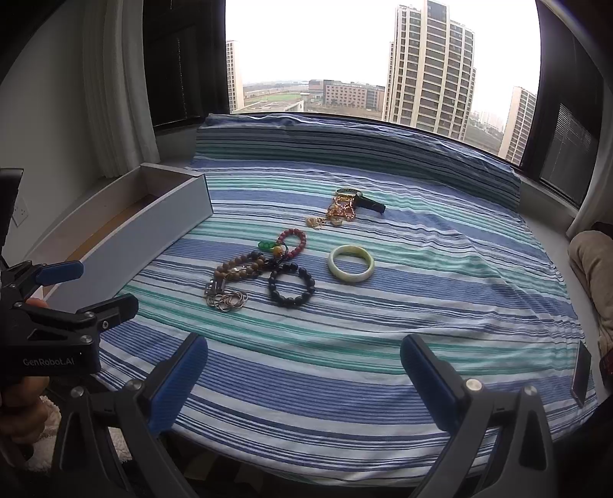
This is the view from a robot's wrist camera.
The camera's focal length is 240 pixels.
**Estimate depth: the spot at pixel column 436, row 395. Use a full sentence.**
The spot at pixel column 436, row 395 sits about 2.8 in away.

**Tell me which of the spot at pixel column 250, row 407 and the spot at pixel column 284, row 220 is more distant from the lens. Tell me briefly.**
The spot at pixel column 284, row 220, it's more distant.

**Camera-to-spot at pixel column 370, row 430 range? Tell me briefly.**
I'd estimate 8.2 in.

**Does the camera see the spot at pixel column 341, row 246 from a shorter distance than the spot at pixel column 490, row 362? (Y/N)**
N

